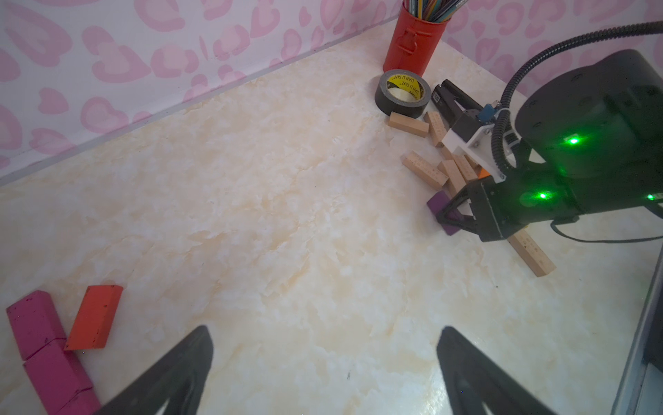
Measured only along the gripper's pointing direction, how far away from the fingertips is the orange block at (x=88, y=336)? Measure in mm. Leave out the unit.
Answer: 98
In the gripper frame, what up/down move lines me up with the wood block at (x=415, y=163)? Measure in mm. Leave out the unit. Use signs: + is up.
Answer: -30
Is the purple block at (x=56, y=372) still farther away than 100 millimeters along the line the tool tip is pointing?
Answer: no
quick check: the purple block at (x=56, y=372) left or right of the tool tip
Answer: left
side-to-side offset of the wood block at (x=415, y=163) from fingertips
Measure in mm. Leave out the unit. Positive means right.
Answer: 155
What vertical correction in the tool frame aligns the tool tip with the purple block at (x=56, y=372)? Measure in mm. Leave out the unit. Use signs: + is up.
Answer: -153
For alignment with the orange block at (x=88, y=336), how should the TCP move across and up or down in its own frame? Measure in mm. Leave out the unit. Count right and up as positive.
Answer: -249, -137
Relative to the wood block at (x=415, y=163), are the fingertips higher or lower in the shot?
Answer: lower
